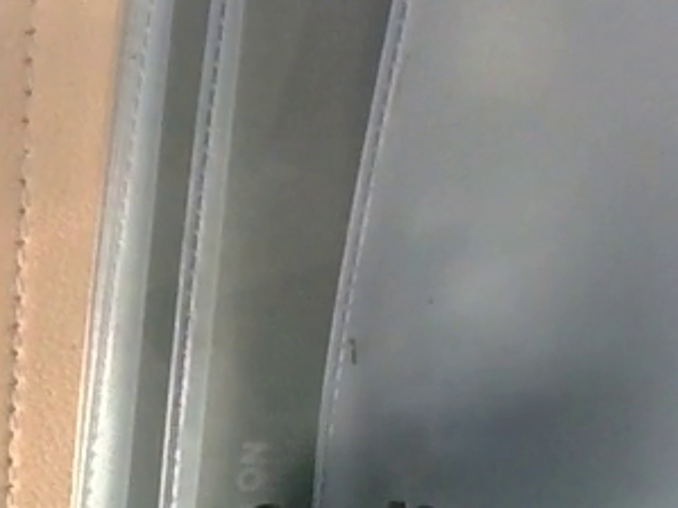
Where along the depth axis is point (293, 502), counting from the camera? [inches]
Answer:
3.7 inches.
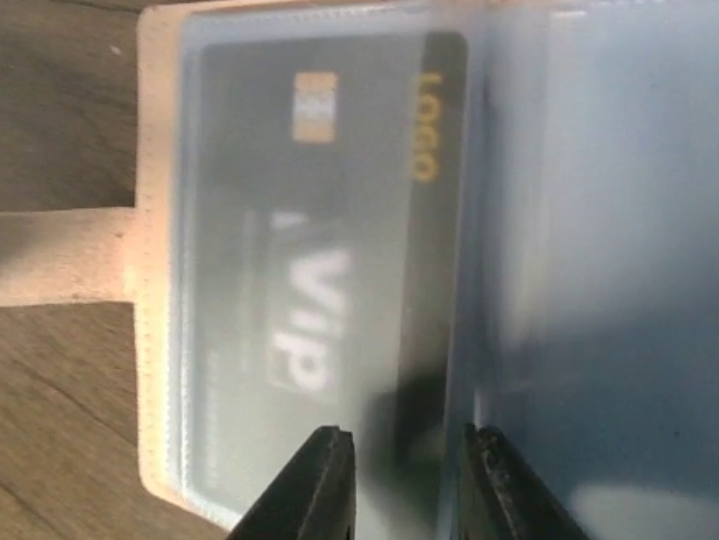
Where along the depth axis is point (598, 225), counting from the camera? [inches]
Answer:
3.3 inches.
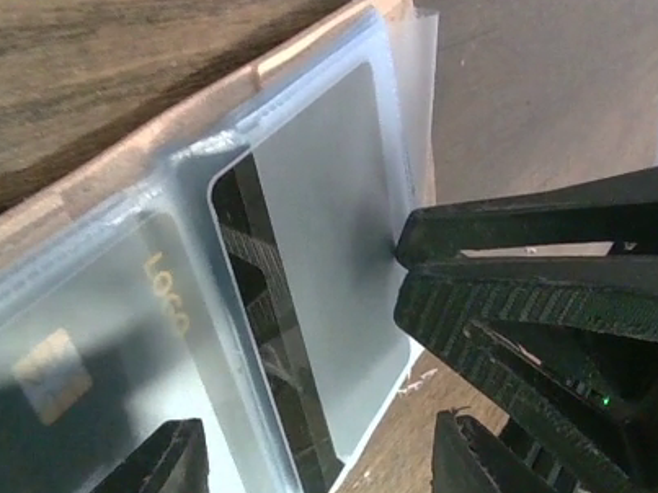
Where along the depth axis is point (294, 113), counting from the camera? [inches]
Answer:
4.5 inches.
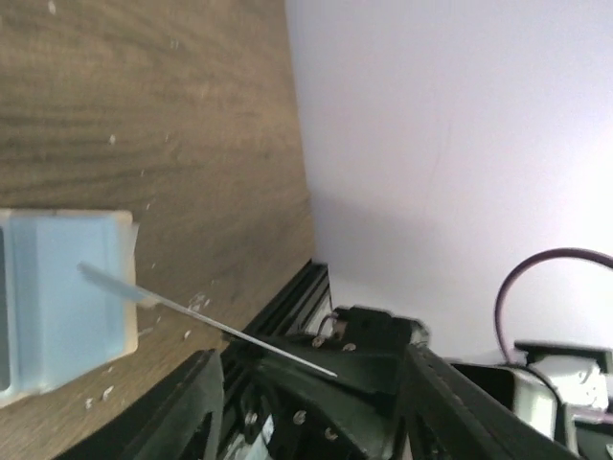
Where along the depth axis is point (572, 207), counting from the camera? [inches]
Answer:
24.6 inches.
